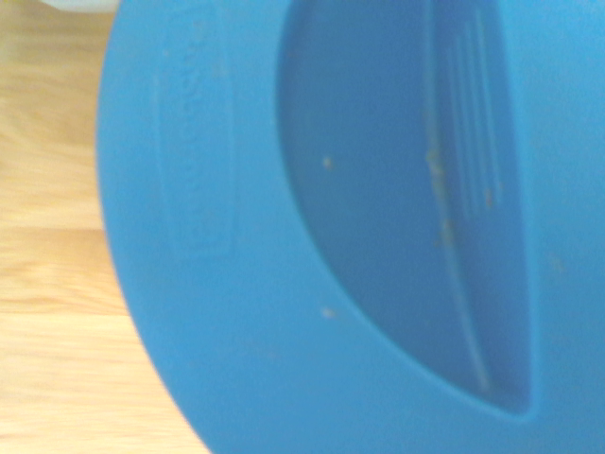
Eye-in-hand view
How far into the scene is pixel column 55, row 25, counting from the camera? 14.1 in
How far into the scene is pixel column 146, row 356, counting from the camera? 13.4 in
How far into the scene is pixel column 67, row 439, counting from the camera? 13.0 in
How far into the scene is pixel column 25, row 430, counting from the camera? 12.9 in
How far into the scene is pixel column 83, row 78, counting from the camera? 14.0 in
